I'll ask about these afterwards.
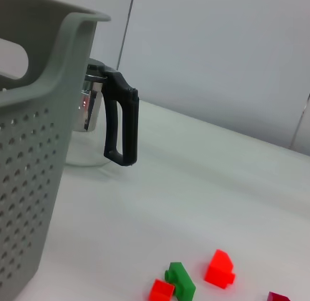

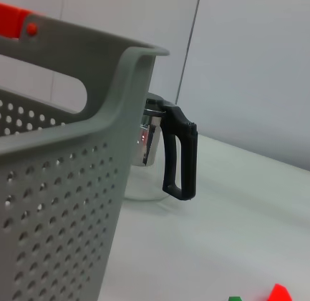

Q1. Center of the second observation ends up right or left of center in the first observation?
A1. left

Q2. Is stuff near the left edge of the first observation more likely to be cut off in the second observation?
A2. no

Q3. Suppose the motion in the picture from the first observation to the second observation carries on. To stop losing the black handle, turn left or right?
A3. right

